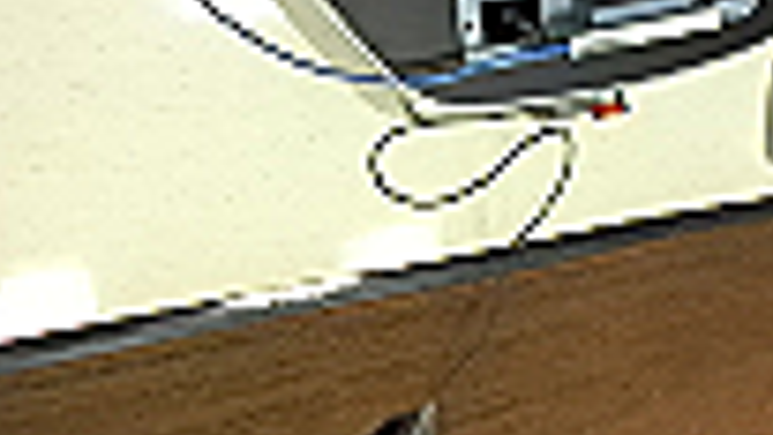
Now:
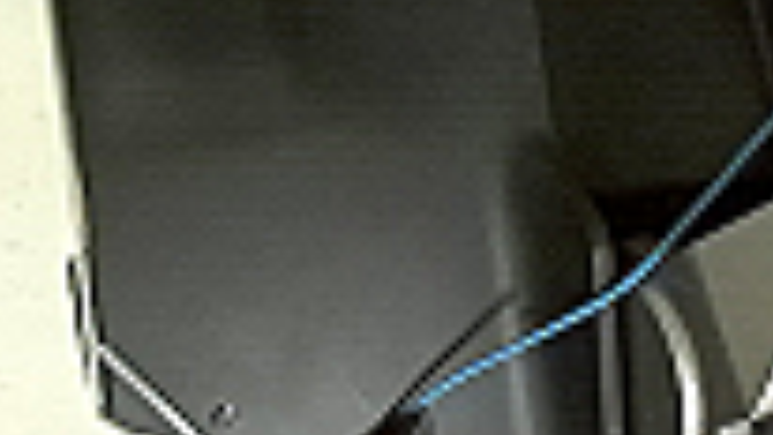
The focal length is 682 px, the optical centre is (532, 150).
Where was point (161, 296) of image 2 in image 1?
out of view
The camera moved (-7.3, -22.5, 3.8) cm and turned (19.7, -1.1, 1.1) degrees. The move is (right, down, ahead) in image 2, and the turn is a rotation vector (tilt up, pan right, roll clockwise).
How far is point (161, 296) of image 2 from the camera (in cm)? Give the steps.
Same point in image 1: out of view, so can't triangulate
Depth by eye ≈ 30.2 cm
